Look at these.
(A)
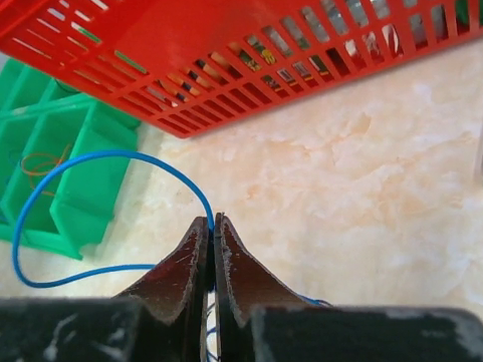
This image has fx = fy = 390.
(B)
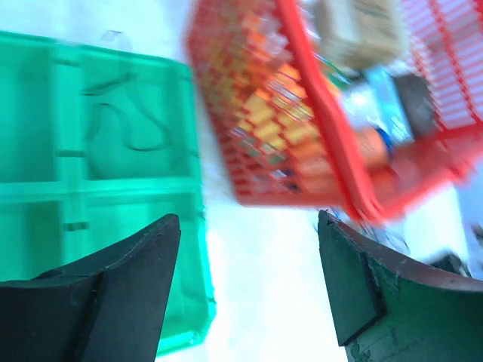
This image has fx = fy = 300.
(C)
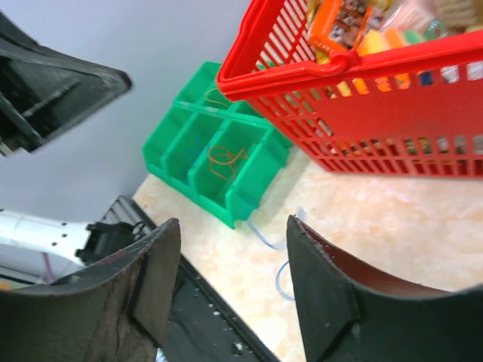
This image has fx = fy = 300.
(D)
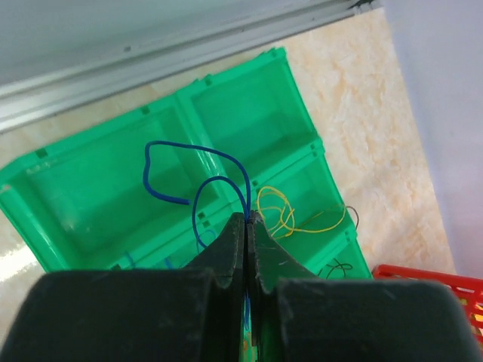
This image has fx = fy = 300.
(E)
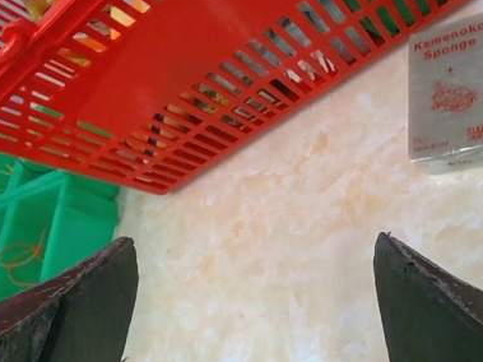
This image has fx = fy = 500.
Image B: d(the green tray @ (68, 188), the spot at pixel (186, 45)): 25.8 centimeters
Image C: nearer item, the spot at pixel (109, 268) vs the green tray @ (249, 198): The spot at pixel (109, 268)
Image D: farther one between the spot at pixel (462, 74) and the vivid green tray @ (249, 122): The spot at pixel (462, 74)
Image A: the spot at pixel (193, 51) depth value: 30.0 centimeters
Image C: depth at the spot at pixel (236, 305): 45.2 centimeters
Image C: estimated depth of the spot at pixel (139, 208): 74.5 centimeters
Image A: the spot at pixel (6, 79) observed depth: 68.3 centimeters
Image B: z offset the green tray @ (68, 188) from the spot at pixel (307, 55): 4.3 centimeters
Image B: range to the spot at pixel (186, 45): 40.4 centimeters
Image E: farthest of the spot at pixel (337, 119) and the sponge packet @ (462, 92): The spot at pixel (337, 119)
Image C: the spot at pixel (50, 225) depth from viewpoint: 49.0 centimeters
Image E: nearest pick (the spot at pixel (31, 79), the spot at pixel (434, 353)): The spot at pixel (434, 353)
